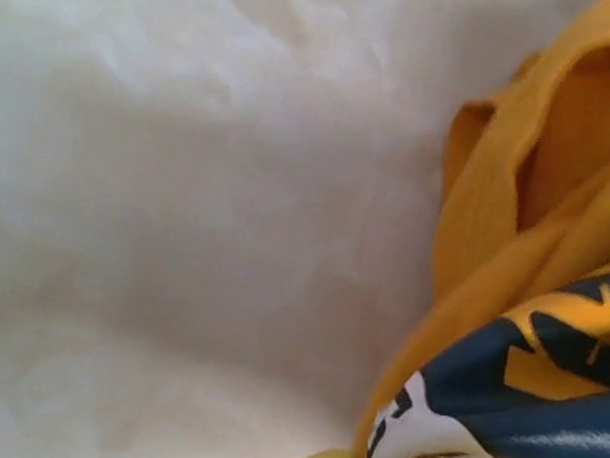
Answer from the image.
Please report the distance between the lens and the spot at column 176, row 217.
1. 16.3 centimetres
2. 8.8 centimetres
1.
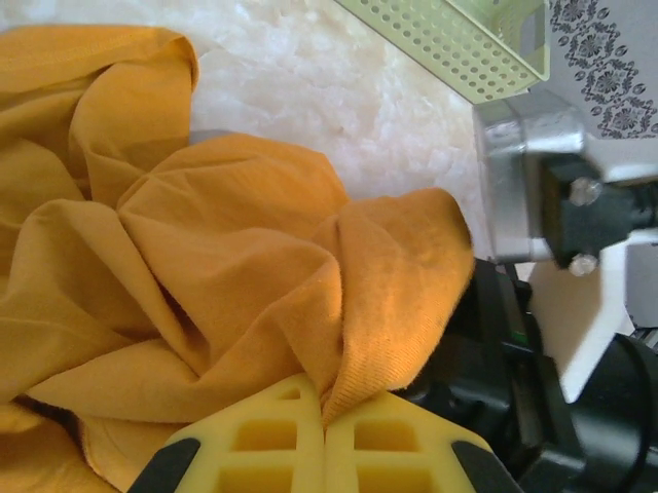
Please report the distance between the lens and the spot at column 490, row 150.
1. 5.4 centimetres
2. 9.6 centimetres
2.
